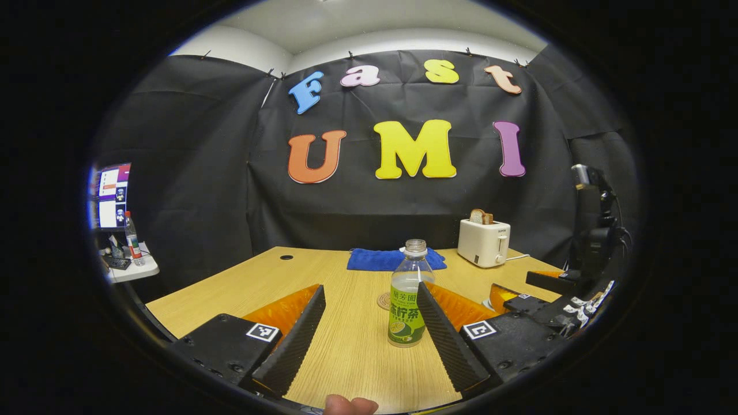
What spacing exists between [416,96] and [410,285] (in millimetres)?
894

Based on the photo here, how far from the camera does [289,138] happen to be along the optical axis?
2.707ft

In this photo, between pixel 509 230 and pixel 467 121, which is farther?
pixel 467 121

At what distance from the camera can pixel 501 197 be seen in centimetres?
67.2

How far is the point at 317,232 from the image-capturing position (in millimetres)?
791

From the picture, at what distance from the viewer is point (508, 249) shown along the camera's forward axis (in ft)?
2.047

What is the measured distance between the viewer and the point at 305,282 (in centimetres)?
45.5

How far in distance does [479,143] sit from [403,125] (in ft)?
1.166

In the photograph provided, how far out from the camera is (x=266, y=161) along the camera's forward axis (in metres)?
0.824

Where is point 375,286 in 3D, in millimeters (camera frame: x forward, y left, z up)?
(448, -18, -220)

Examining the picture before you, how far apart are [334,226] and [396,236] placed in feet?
0.870

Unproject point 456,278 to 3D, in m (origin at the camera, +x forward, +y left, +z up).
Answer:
(0.456, -0.253, -0.215)

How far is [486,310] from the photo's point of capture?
0.268ft

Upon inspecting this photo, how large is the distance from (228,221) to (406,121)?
98.7 cm

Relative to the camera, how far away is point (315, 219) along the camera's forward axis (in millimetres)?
781

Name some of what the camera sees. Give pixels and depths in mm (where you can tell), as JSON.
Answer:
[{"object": "screen", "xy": [112, 196]}, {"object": "table", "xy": [242, 282], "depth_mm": 396}, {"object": "small bottle", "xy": [132, 236]}]

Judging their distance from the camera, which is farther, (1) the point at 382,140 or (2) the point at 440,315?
(1) the point at 382,140

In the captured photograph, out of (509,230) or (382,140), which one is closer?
(509,230)
